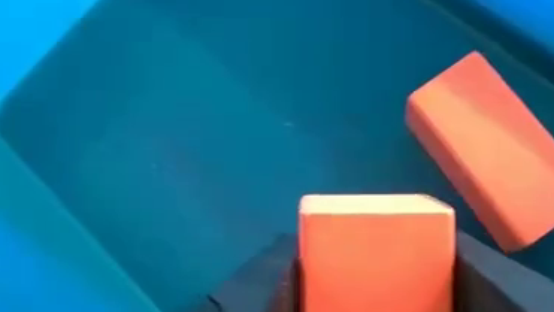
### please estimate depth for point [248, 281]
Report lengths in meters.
Approximately 0.081 meters.

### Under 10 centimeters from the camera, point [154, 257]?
Nope

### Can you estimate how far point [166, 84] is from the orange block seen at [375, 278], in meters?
Roughly 0.157 meters.

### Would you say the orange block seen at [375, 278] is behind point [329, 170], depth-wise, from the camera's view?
Nope

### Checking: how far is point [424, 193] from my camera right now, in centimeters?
It's roughly 18.3 centimeters from the lens.

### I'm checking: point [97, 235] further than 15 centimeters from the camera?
Yep

